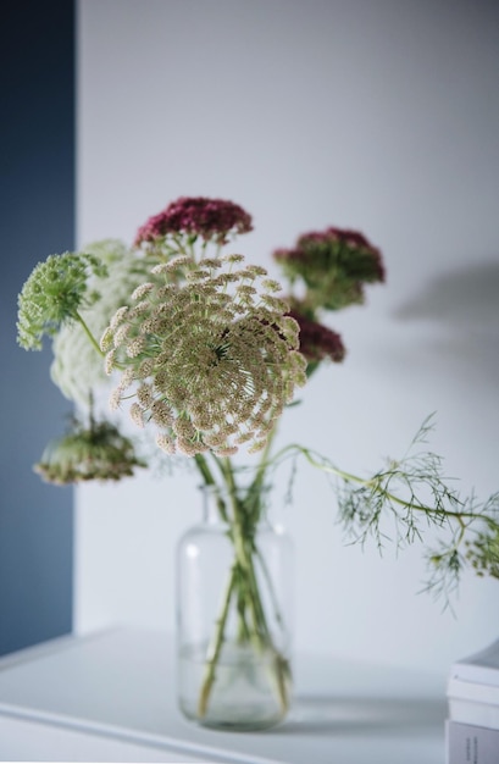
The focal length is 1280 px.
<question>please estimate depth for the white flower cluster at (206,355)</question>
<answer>0.885 m</answer>
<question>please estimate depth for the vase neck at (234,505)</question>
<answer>1.101 m</answer>
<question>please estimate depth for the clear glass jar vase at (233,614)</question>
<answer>1.103 m</answer>
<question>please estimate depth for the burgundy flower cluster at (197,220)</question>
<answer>0.998 m</answer>
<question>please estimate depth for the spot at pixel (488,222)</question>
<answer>1.097 m</answer>
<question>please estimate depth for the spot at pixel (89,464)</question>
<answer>1.118 m</answer>
